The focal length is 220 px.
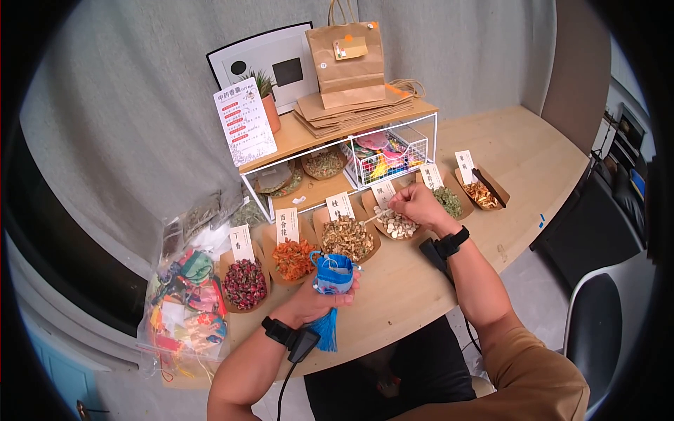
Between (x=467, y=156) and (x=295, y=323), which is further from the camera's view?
(x=467, y=156)

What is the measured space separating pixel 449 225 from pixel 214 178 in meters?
0.681

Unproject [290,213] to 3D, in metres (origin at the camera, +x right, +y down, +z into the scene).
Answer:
(-0.104, 0.009, 0.513)

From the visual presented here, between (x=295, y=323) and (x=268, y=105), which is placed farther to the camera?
(x=268, y=105)

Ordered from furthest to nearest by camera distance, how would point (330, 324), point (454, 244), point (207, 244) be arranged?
point (207, 244), point (330, 324), point (454, 244)

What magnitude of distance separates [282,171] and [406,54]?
20.02 inches

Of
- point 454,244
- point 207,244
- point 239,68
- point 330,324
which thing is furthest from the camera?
point 207,244

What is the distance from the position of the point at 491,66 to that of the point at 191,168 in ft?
3.890

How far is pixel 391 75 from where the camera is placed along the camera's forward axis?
0.583m

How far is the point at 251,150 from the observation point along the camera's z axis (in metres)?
0.418

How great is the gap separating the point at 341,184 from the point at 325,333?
371mm

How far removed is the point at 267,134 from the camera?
41.9 cm

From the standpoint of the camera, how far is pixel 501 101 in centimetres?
76.5

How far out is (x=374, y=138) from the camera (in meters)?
0.602

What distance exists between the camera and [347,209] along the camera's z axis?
20.11 inches

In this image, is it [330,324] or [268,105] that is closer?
[330,324]

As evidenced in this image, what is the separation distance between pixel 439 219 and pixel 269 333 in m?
0.352

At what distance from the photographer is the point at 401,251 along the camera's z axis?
0.444 m

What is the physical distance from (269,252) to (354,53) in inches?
18.88

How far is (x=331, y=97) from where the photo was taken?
1.472 feet

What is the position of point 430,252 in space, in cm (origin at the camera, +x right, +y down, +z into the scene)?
(19.0, 8.4, 38.8)

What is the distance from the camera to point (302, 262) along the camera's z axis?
17.36 inches

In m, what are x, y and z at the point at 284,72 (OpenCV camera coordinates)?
(-0.134, -0.370, 0.484)
